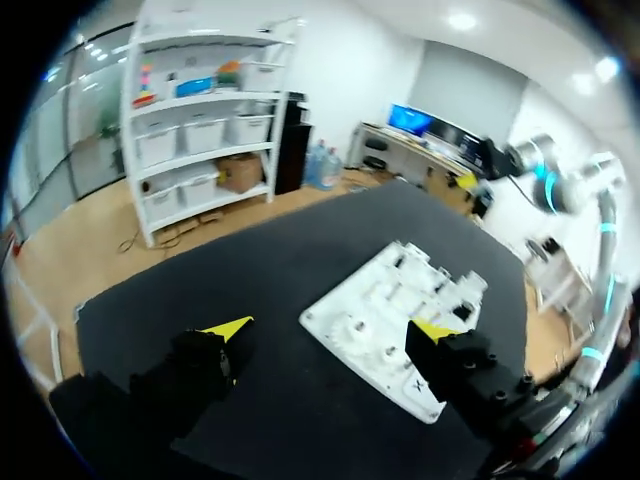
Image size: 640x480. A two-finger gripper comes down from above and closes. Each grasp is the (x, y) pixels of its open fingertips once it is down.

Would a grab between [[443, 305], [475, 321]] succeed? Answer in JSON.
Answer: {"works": true}

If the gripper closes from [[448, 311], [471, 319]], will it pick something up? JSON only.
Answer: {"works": true}

